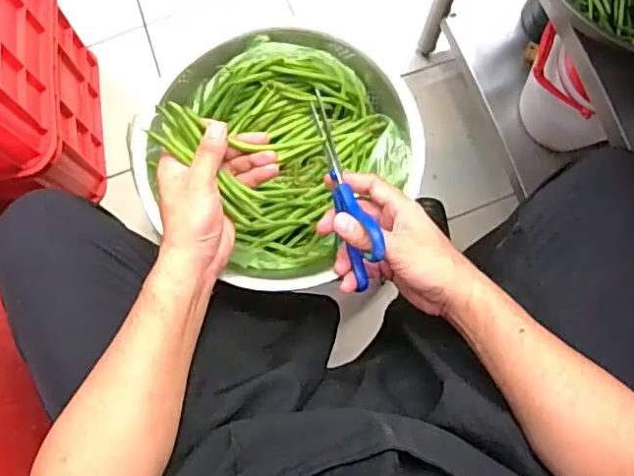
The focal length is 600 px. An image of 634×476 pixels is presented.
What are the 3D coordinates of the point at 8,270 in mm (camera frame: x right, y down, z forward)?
(-295, 34, 526)

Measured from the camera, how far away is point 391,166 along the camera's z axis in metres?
0.623

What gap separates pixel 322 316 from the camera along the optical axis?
26.58 inches

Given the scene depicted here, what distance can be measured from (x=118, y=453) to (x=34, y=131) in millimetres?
526

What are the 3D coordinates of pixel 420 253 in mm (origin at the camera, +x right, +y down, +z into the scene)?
(86, 13, 500)

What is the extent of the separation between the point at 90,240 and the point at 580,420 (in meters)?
0.448

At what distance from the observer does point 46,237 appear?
516 mm

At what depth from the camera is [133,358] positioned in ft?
1.506

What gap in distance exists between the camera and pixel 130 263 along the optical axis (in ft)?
1.715

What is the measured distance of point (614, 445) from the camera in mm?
411

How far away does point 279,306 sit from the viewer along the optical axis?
0.630 meters

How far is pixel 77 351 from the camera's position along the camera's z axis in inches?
19.47

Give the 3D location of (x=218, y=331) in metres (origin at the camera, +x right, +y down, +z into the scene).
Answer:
(-0.094, 0.091, 0.574)

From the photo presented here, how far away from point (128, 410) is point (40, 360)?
0.426 feet

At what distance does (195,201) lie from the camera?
49.6 centimetres
